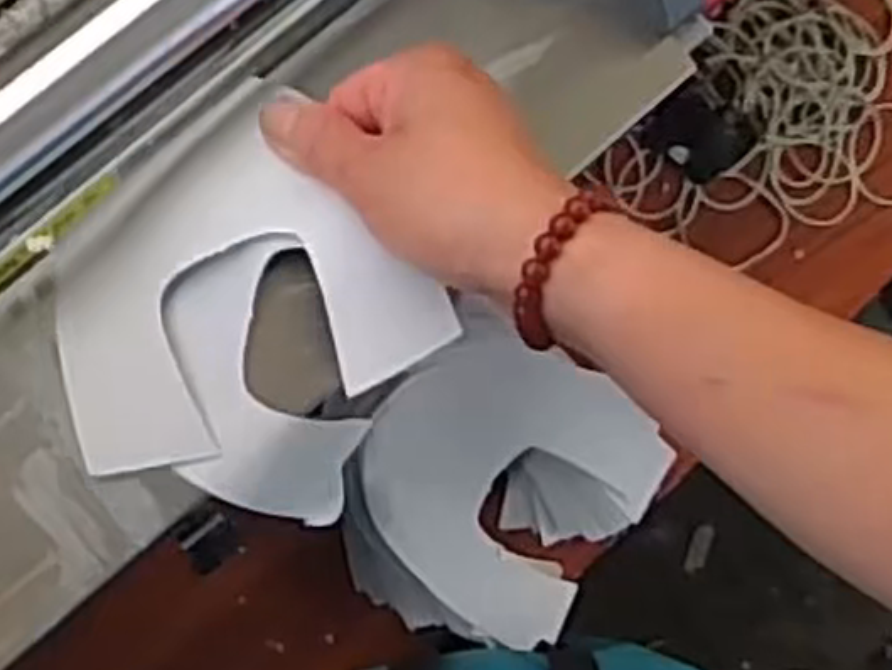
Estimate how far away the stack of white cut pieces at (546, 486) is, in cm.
64.2
